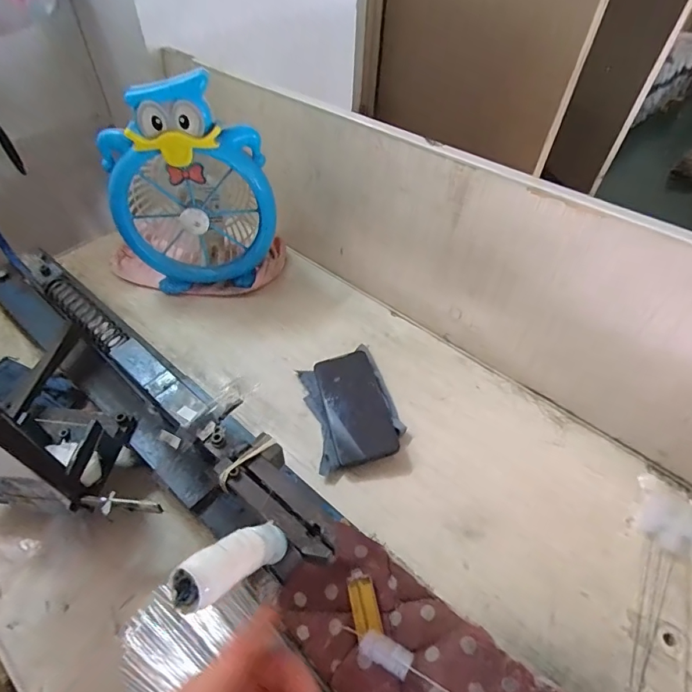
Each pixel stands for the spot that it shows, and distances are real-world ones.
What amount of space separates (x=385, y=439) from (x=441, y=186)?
316 mm

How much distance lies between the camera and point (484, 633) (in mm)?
363

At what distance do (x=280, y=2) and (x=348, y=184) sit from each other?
547 millimetres

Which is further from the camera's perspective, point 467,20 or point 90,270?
point 467,20

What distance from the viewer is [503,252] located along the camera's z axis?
0.519m

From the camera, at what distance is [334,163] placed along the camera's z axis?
0.625 m

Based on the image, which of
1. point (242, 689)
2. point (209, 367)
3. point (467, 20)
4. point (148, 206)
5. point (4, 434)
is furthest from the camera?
point (467, 20)

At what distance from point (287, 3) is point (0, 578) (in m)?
1.081

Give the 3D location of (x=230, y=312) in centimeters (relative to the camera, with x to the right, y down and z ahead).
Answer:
(-18.2, -5.3, 68.5)

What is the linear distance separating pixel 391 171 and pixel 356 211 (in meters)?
0.106

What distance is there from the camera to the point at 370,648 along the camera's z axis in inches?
14.00

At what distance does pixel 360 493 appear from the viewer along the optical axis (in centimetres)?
51.8

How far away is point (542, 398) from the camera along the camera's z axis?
0.609m

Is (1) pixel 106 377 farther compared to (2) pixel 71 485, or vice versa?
(1) pixel 106 377

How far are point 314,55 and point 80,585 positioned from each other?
1098 mm

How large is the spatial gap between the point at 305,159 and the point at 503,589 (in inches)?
24.59

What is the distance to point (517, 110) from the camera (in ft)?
6.669

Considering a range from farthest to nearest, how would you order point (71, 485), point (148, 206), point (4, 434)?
point (148, 206)
point (71, 485)
point (4, 434)

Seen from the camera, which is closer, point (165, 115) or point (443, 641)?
point (443, 641)

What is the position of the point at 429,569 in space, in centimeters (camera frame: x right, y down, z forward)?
(8.9, 24.0, 46.5)

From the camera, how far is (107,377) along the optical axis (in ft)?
1.867

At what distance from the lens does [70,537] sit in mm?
456

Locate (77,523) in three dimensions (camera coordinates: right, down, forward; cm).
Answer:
(-28.4, 18.7, 45.8)
